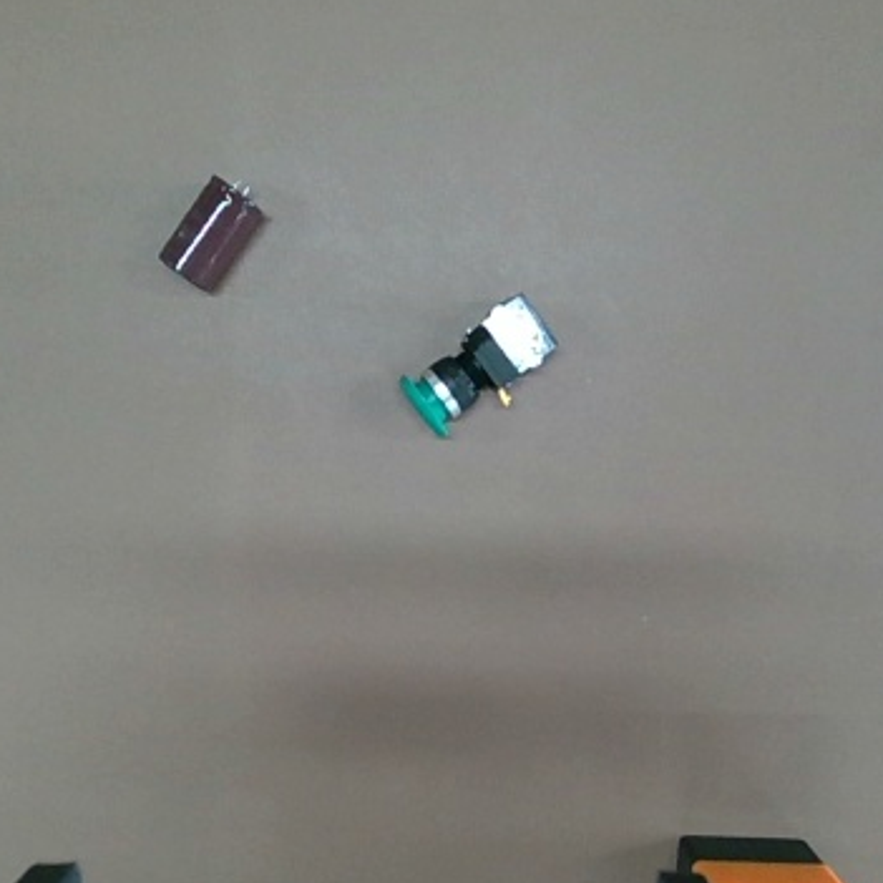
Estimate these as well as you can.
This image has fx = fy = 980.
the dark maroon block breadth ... 31 mm
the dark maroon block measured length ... 54 mm
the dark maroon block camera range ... 487 mm
